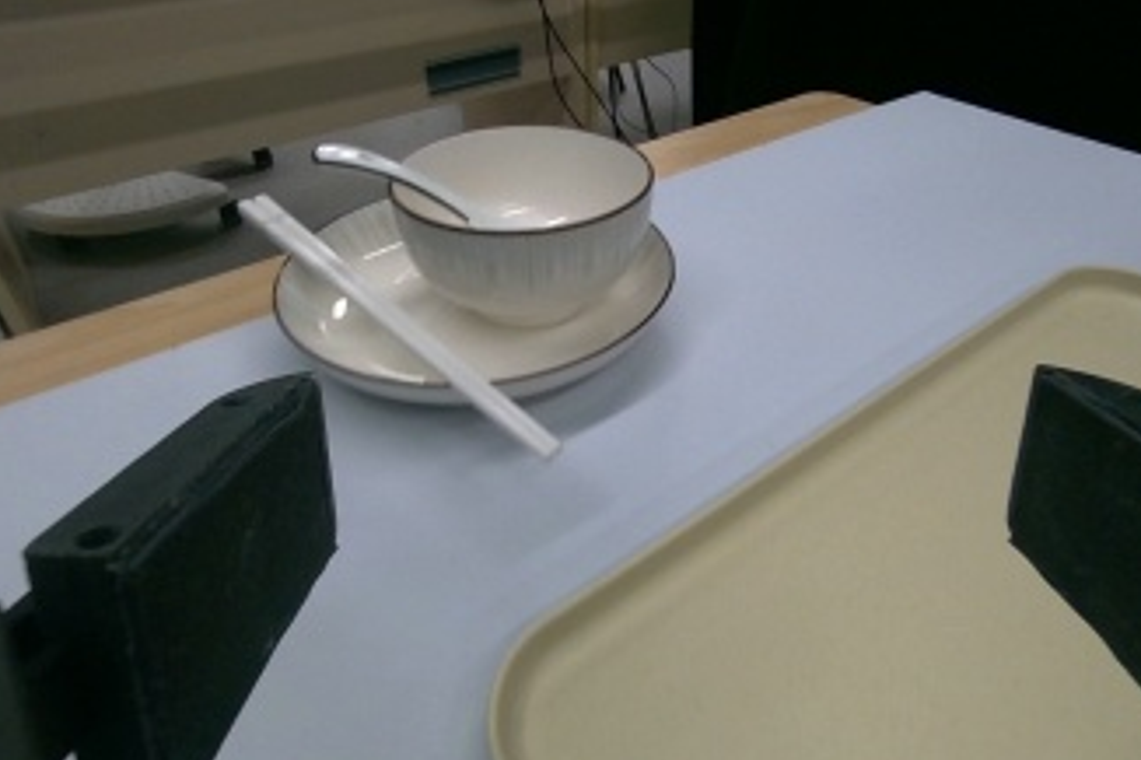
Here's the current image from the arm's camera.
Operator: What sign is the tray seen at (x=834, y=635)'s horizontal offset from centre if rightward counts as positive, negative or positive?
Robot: positive
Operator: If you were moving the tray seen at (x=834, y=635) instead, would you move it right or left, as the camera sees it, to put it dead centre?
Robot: left
